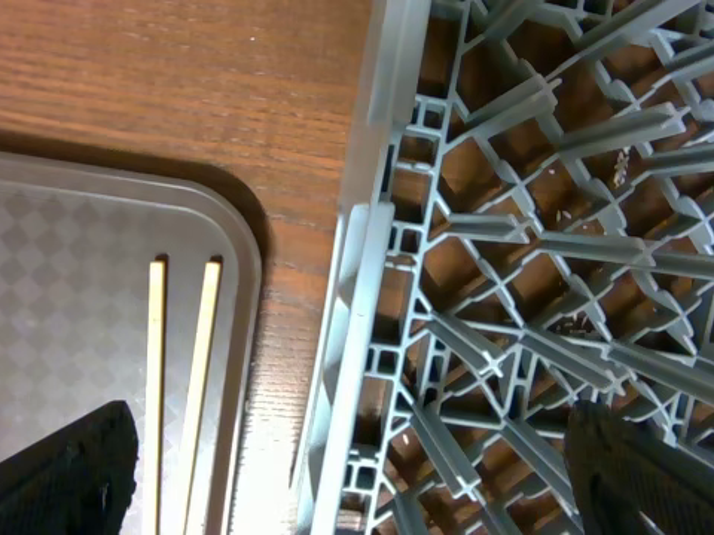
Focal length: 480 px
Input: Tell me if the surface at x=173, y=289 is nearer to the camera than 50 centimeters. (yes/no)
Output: yes
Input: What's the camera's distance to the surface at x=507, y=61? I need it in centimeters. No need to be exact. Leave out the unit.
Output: 25
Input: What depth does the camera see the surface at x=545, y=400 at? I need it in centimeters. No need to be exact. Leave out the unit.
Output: 27
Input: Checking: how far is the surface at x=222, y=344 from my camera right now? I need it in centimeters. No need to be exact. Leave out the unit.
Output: 27
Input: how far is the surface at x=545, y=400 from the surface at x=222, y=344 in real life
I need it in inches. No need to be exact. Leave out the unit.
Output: 7
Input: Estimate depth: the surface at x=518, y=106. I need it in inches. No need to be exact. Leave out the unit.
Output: 8
